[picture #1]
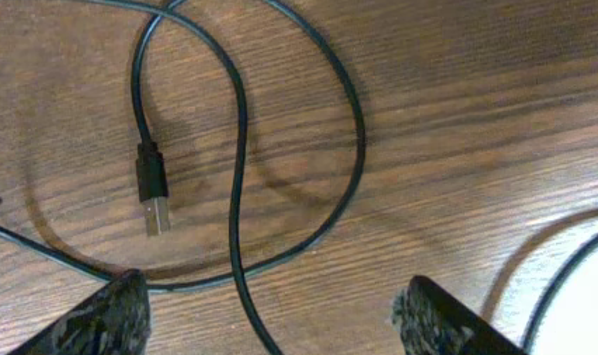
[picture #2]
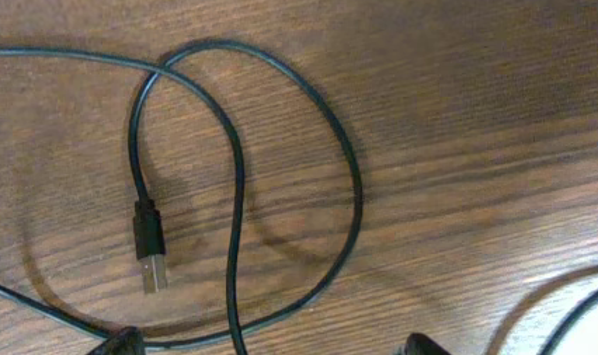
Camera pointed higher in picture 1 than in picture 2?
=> no
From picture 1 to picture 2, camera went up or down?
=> up
